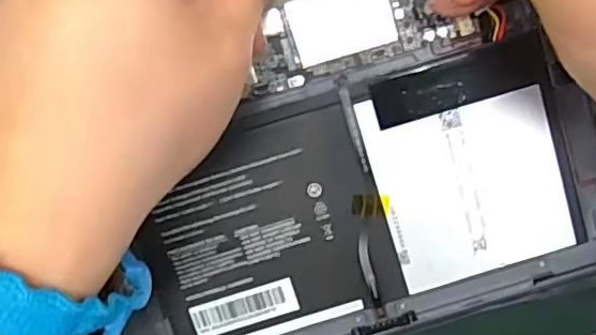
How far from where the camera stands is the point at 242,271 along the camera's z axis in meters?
0.25

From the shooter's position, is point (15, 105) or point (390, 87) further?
point (390, 87)

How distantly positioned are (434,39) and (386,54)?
0.02 m

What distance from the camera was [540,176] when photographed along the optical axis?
0.793 feet

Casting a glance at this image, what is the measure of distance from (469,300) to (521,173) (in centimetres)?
5.7

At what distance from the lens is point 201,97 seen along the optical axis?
6.98 inches

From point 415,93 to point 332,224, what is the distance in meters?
0.06

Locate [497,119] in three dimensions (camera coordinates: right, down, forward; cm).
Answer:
(8.0, -1.9, 23.8)

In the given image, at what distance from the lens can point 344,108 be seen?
23.7cm

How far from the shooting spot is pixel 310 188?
244 millimetres

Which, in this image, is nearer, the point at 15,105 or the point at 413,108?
the point at 15,105

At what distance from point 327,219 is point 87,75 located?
119 mm

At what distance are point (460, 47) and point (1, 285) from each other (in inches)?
6.87

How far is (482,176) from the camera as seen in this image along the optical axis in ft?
0.79

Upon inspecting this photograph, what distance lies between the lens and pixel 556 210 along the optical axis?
243 mm

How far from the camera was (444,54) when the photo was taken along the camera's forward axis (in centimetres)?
23.5

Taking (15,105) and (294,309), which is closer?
(15,105)

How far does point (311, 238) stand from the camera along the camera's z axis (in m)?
0.25

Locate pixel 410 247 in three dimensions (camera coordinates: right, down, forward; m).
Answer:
(0.046, 0.033, 0.247)

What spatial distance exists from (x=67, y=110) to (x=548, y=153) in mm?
179

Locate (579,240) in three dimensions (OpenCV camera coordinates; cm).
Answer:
(11.7, 3.0, 24.5)
